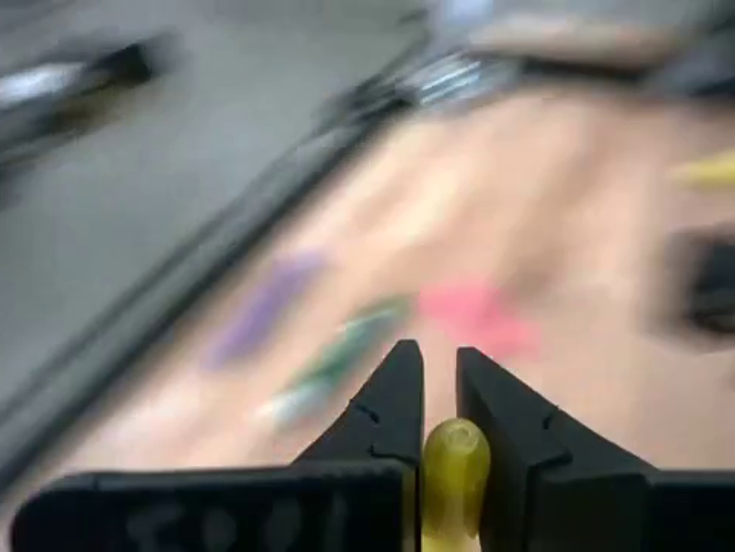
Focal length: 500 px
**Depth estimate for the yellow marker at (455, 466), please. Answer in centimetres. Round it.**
about 8 cm

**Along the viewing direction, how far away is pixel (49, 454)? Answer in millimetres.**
about 347 mm

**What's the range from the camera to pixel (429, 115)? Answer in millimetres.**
about 595 mm

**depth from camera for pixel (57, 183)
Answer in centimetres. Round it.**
about 224 cm

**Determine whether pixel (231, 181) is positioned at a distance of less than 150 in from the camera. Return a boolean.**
true

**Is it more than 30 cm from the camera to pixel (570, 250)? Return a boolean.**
true

